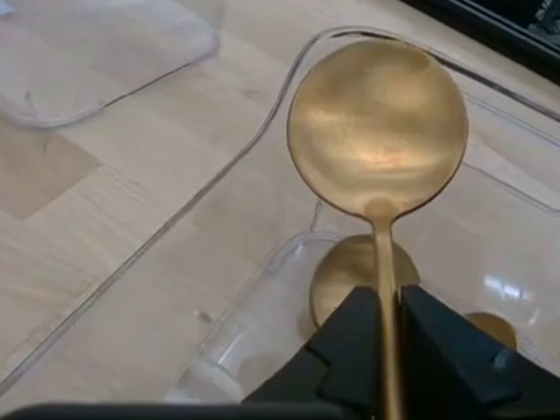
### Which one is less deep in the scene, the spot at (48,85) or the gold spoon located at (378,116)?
the gold spoon located at (378,116)

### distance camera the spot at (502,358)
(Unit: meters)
0.066m

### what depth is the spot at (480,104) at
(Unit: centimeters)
34.1cm

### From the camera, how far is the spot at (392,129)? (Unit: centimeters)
12.6cm

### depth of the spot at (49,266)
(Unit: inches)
8.6in

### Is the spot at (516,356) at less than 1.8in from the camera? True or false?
false

